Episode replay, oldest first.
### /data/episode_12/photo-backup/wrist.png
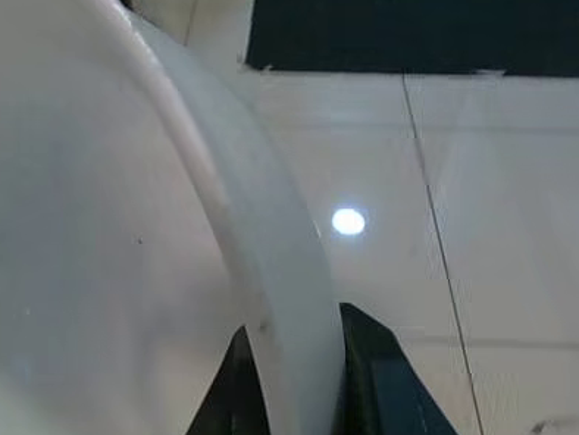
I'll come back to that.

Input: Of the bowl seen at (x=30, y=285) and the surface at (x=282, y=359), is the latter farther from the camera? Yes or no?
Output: No.
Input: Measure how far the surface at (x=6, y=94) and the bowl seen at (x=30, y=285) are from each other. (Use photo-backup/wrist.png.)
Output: 5.3cm.
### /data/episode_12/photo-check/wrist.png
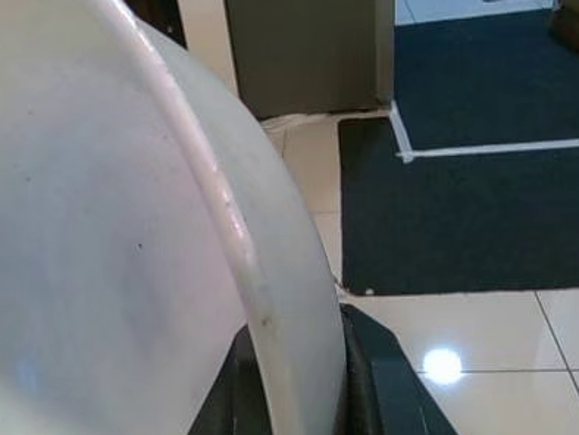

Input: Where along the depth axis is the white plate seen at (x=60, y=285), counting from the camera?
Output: 15.4cm.
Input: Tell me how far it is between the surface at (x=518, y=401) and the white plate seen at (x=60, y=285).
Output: 95.8cm.
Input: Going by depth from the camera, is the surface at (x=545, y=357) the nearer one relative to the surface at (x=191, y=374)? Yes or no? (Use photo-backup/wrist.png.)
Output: No.
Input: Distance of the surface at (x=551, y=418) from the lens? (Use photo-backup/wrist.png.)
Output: 84.2cm.
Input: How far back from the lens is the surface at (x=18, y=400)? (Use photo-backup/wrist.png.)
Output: 15.5cm.
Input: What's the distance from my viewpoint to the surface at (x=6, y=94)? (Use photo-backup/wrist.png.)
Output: 12.6cm.
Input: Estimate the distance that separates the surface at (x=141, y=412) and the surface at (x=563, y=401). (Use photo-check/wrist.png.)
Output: 96.9cm.
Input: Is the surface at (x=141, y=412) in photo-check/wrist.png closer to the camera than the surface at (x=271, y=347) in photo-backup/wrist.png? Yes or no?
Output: No.
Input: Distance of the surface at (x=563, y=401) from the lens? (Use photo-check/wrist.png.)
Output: 96.1cm.
